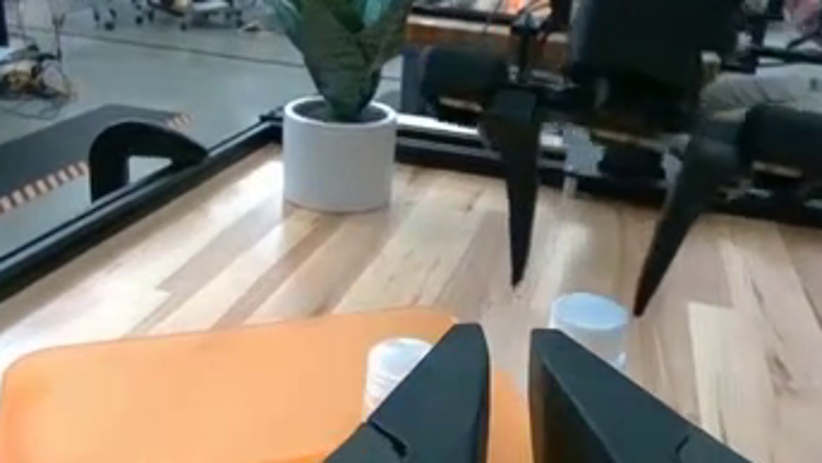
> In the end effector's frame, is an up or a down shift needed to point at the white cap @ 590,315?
down
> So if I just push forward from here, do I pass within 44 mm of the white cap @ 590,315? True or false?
False.
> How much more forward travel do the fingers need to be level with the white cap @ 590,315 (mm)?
215
